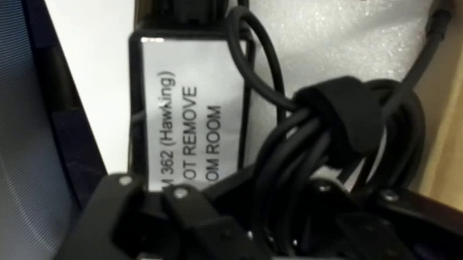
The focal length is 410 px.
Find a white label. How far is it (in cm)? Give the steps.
Location: (193, 82)
Endpoints: (146, 114), (242, 110)
Size in pixels = sqrt((242 - 146)^2 + (114 - 110)^2) = 96 px
Actual size: about 3.7 cm
Depth = focal length * actual size / size in pixels = 410 * 3.7 / 96 = 15.8 cm
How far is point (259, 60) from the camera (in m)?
0.203
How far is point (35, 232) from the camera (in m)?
0.459
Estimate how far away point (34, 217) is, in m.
0.463
